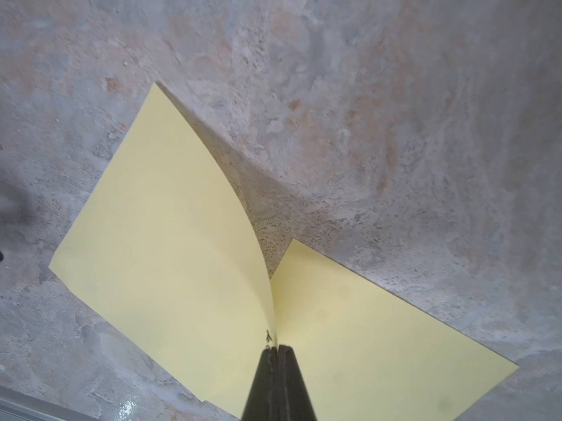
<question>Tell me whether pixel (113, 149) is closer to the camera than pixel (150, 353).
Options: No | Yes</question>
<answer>Yes</answer>
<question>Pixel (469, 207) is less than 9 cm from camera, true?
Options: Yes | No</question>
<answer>No</answer>
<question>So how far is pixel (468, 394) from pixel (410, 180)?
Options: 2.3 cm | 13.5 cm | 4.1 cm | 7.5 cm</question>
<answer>13.5 cm</answer>
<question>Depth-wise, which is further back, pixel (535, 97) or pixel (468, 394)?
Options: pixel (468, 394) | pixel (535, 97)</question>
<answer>pixel (468, 394)</answer>
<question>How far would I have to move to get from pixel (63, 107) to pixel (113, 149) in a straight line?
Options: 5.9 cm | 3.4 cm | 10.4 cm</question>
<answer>3.4 cm</answer>
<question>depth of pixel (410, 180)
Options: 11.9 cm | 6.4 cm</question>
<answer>11.9 cm</answer>
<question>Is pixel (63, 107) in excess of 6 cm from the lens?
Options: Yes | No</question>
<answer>Yes</answer>
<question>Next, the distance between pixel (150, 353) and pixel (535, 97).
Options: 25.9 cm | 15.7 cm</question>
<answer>25.9 cm</answer>
